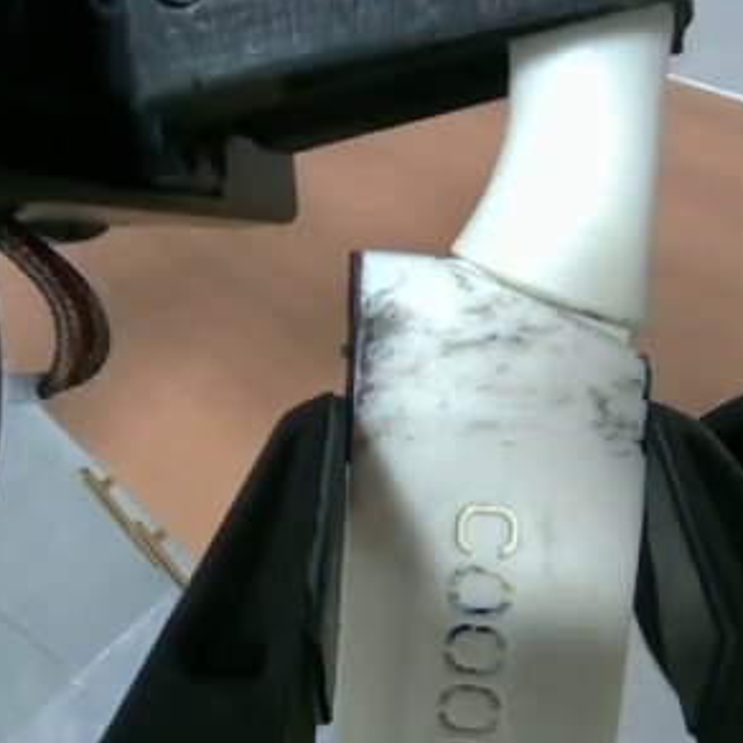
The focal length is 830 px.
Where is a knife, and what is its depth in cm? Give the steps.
Pixel: (576, 146)
Edge pixels: (352, 432), (641, 451)
Size in pixels = √((641 − 352)² + (451 − 432)²) = 290 px
Physical size ≈ 4.3 cm
Distance from the camera = focal length × physical size ÷ size in pixels = 830 × 4.3 ÷ 290 = 12.3 cm
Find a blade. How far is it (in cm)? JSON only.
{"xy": [497, 578], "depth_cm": 12.2}
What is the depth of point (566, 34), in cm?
11.6
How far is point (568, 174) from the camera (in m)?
0.12
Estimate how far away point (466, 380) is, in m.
0.12
